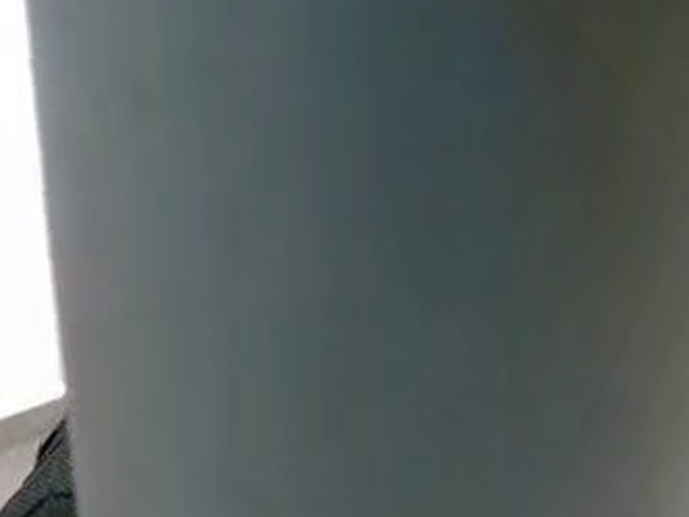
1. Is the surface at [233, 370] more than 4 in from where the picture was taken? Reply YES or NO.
NO.
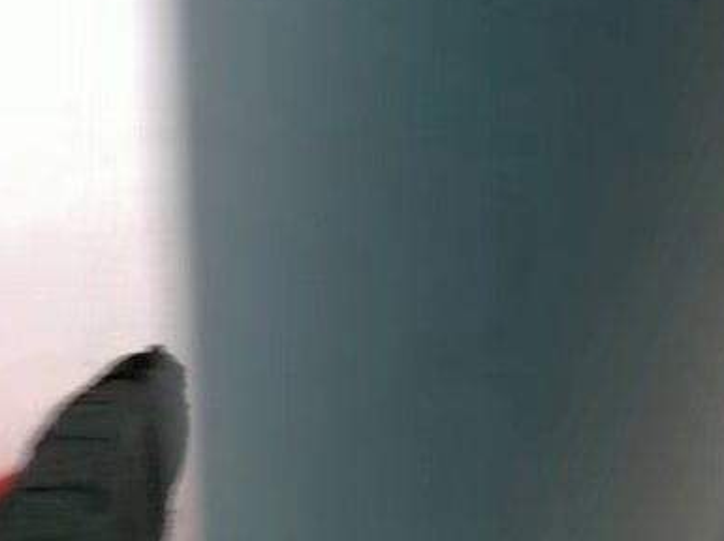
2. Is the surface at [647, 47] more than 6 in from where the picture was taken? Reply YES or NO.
NO.
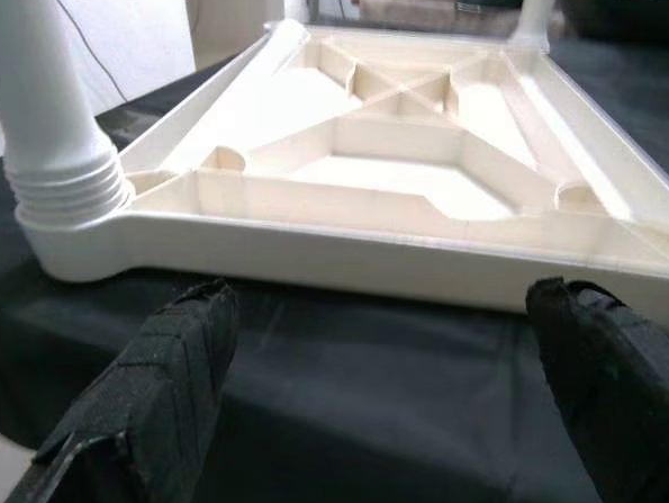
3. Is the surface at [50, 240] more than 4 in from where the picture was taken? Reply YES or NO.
YES.
